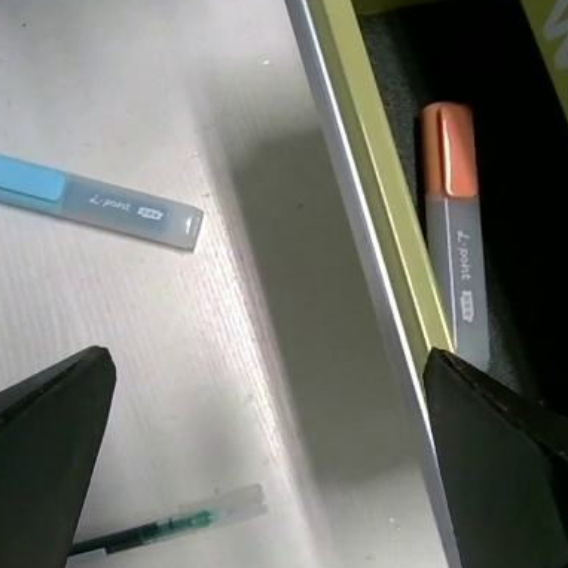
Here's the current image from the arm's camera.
Operator: For alignment with the stubby light-blue marker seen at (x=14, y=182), would you move the gripper left or right?
[a] right [b] left
Robot: b
Operator: Would moving the gripper 40 cm in its pointing direction leave it still before the stubby light-blue marker?
[a] No [b] Yes
Robot: a
